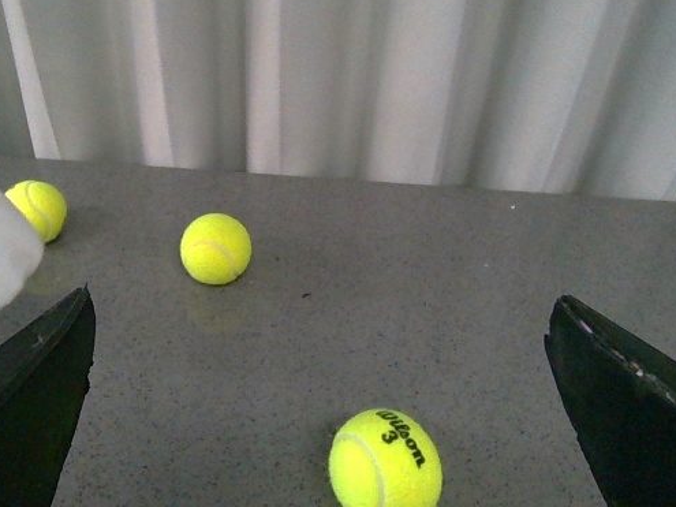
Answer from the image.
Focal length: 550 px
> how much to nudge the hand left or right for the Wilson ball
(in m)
right 0.056
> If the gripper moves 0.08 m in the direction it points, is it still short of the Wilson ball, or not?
yes
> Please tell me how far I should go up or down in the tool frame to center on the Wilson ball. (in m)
down 0.210
